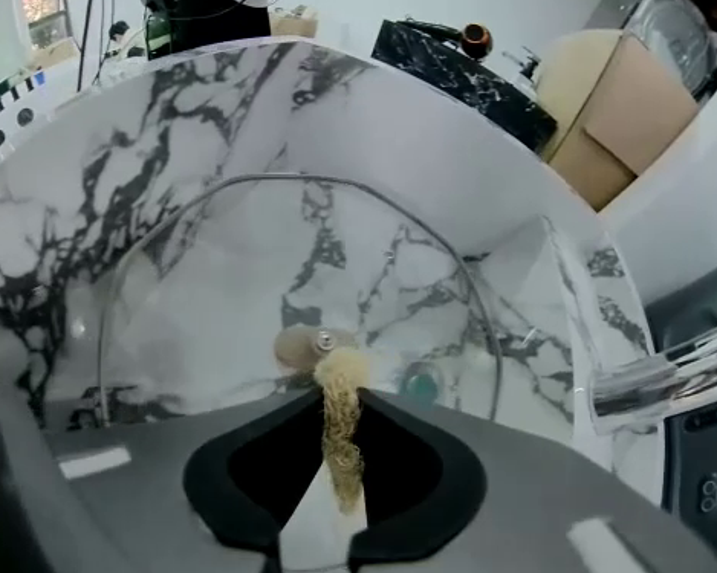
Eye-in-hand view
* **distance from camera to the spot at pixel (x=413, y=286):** 27.5 centimetres
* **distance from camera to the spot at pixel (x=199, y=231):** 19.5 centimetres
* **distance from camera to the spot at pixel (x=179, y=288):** 17.6 centimetres
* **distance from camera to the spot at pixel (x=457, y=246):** 31.3 centimetres
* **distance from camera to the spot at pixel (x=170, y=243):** 16.2 centimetres
